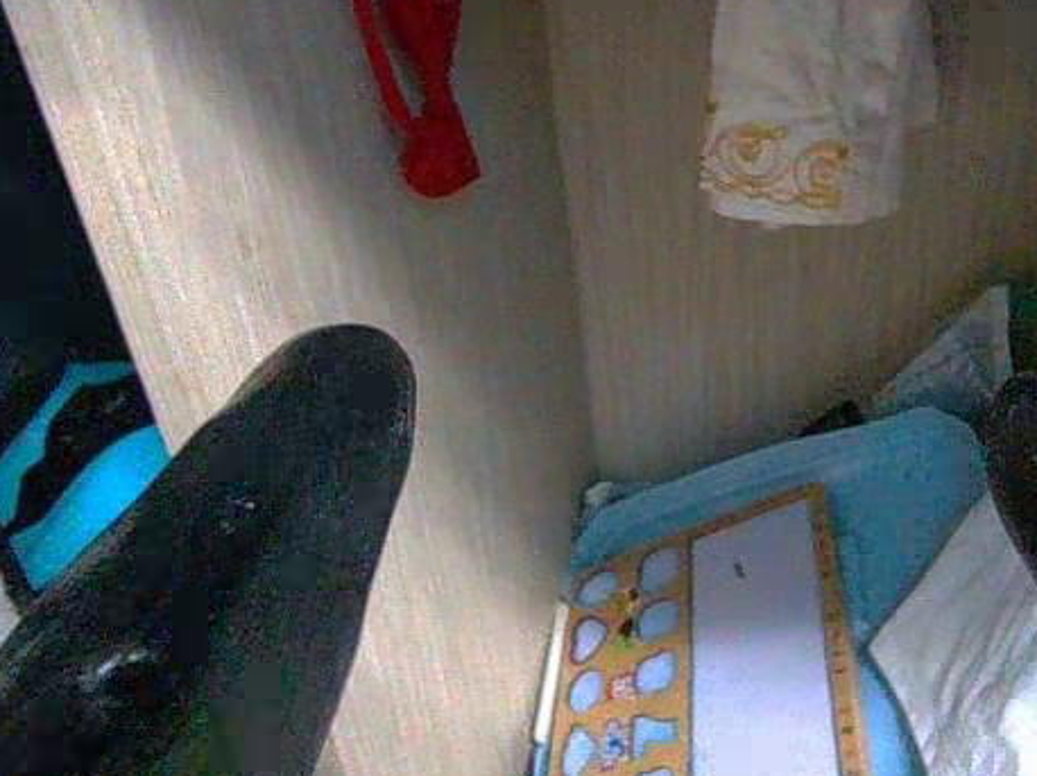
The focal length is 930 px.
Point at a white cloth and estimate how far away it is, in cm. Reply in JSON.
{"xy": [820, 26], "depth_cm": 36.7}
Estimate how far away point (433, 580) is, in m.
0.457
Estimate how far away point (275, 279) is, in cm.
31.5
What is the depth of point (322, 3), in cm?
32.3
